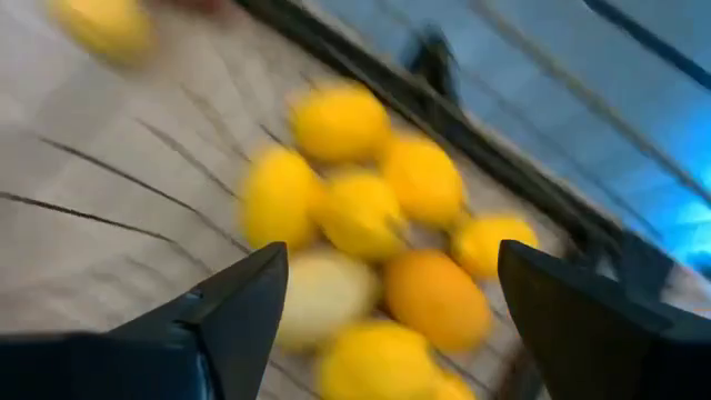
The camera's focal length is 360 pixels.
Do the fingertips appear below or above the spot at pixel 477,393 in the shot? above
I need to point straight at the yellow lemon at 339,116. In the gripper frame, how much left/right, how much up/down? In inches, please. left: 0.8; up: 1.0
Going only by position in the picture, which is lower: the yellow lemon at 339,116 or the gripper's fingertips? the gripper's fingertips
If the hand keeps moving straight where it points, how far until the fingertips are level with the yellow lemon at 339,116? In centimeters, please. 13.5
